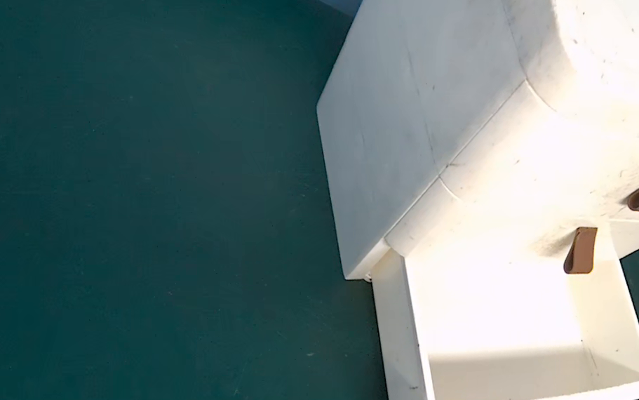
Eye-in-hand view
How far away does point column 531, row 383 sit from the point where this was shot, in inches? 14.8 inches
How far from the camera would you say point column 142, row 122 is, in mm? 394 millimetres
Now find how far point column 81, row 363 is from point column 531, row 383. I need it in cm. 33.4 centimetres
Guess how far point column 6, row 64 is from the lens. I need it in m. 0.385 metres
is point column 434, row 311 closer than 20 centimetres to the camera nope
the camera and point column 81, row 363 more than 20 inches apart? nope
